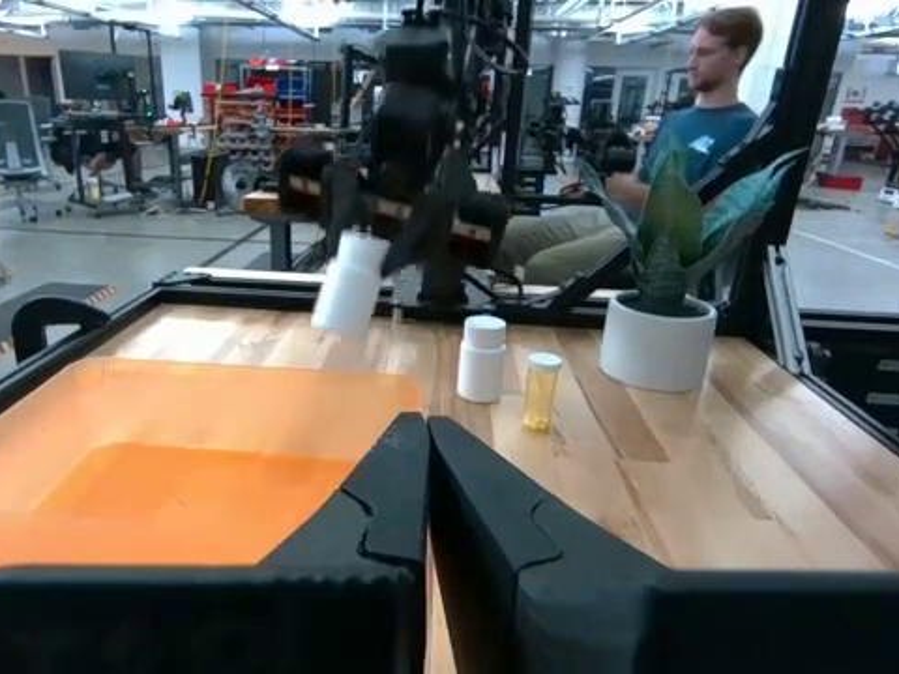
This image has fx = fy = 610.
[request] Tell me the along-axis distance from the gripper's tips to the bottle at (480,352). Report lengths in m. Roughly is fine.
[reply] roughly 0.41m
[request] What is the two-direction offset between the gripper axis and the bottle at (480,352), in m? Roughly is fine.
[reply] 0.08m right; 0.14m down
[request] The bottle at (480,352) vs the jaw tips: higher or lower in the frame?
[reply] higher
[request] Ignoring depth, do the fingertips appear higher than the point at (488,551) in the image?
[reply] yes
